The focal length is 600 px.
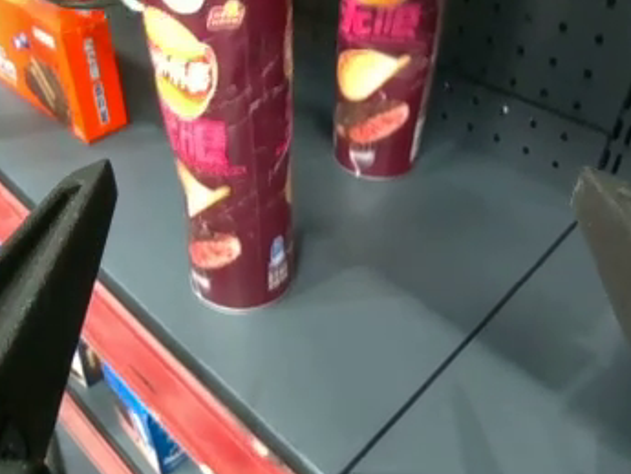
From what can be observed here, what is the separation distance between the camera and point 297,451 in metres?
0.304

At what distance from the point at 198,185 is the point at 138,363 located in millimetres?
132

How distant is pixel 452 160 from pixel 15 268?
0.399 m

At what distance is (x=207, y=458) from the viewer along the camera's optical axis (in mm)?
341

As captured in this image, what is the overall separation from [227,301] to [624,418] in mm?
220

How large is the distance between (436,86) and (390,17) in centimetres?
12.1

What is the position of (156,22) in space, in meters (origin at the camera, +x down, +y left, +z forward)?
(-0.093, 0.070, 0.254)

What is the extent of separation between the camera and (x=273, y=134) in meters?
0.296

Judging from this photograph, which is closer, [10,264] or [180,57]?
[10,264]

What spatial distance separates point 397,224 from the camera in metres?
0.410

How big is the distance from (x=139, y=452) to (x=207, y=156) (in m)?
0.567

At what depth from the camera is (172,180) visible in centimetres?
43.8

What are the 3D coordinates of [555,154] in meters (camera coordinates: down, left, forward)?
(-0.060, -0.175, 0.437)

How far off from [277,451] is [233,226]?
0.384 feet

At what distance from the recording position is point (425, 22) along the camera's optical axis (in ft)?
1.253

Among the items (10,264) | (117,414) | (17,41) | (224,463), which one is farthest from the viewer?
(117,414)

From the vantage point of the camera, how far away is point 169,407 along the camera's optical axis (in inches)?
14.00

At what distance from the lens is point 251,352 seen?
341 millimetres

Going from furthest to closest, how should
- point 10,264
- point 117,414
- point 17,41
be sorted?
1. point 117,414
2. point 17,41
3. point 10,264

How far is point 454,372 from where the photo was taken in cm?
33.1

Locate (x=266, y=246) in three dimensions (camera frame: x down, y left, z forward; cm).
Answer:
(0.5, 2.8, 33.6)

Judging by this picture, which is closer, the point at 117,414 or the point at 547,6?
the point at 547,6

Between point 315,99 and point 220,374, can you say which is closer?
point 220,374
